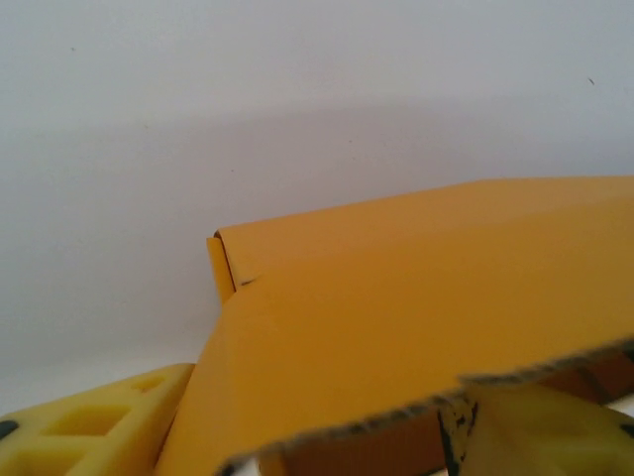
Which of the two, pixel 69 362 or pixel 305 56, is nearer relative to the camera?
pixel 69 362

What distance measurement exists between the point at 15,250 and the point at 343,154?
0.555 feet

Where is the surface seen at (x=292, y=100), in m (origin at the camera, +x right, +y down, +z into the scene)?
(-0.012, -0.080, 0.227)

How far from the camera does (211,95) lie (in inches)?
8.54

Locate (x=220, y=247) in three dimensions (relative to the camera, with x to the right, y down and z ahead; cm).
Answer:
(-4.6, 0.5, 19.1)

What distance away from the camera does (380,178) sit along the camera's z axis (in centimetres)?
22.4

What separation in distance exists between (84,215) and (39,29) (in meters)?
0.111

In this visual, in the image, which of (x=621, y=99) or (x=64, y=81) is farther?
(x=621, y=99)

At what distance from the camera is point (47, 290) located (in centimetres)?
17.3

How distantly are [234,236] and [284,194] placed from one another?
0.038 metres

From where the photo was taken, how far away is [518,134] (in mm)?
255

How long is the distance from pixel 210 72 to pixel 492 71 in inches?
7.44

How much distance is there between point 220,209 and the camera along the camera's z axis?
0.655 ft

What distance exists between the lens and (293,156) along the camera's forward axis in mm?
217

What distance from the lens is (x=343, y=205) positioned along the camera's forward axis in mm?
214

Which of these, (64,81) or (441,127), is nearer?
(64,81)

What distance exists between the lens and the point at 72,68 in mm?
205

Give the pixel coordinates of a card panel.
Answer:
[416, 307]
